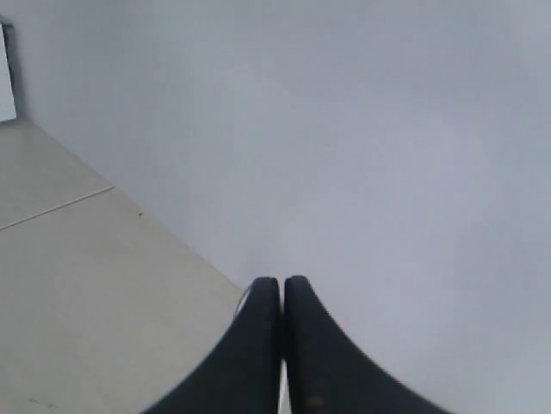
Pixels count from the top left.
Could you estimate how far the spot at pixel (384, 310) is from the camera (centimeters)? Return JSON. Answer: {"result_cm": 58.7}
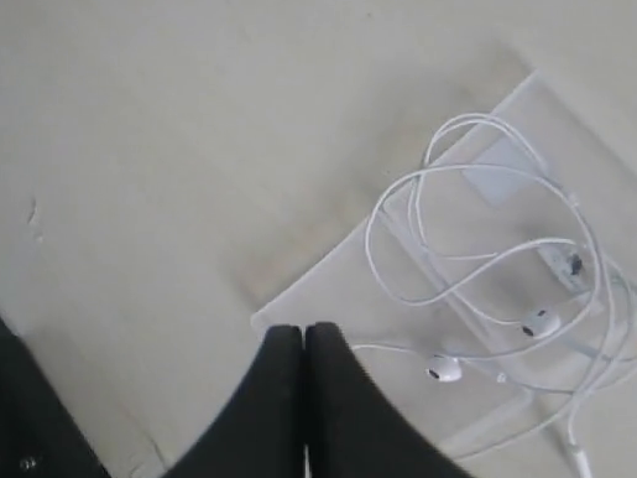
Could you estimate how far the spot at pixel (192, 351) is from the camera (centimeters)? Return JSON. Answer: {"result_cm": 36.4}
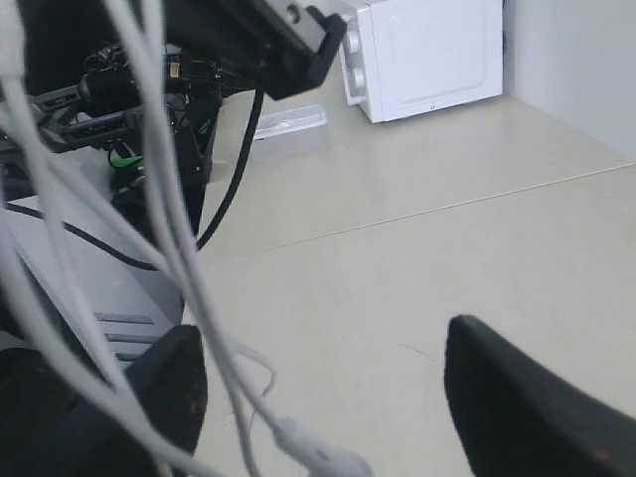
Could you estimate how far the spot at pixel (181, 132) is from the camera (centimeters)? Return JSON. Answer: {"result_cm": 101.6}
